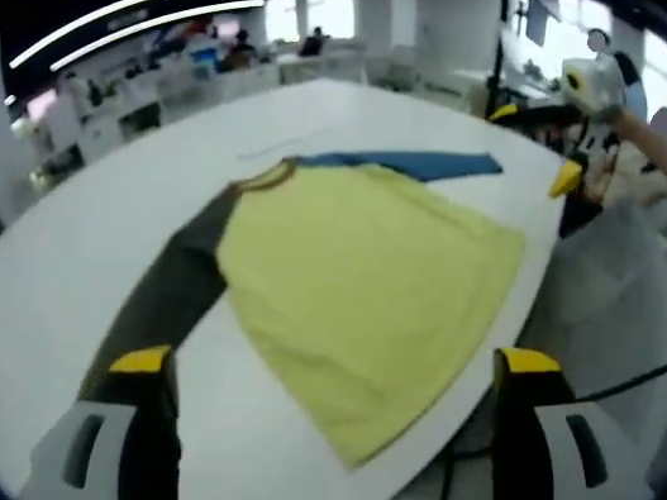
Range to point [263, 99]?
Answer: 36.3 in
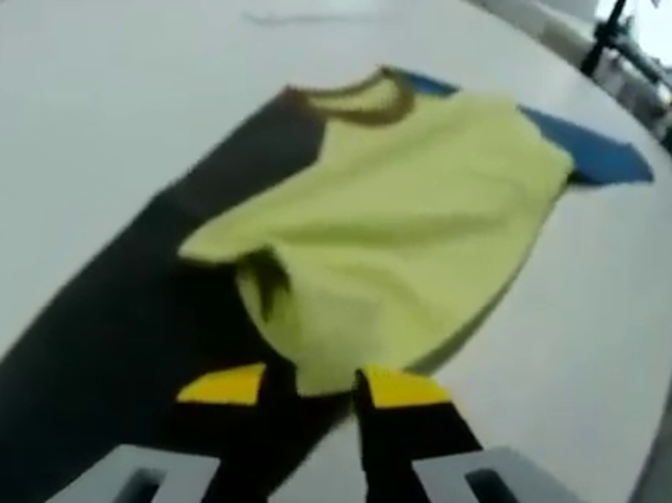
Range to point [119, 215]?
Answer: 6.8 in
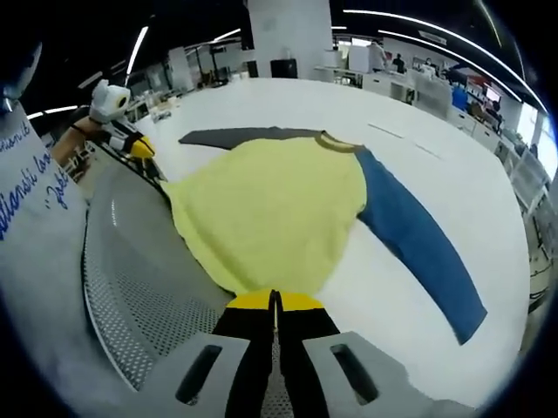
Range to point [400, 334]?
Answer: 5.7 in
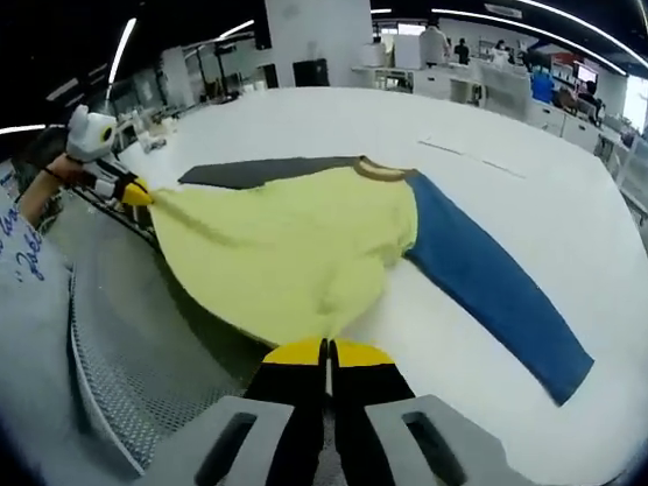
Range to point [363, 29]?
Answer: 92.1 in
